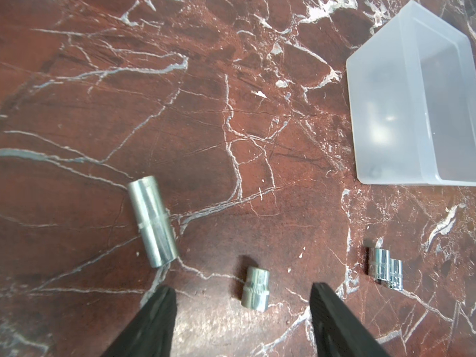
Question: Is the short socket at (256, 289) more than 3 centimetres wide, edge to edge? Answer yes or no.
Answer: No

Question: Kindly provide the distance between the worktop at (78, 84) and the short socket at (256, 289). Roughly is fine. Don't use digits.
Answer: Sixteen centimetres

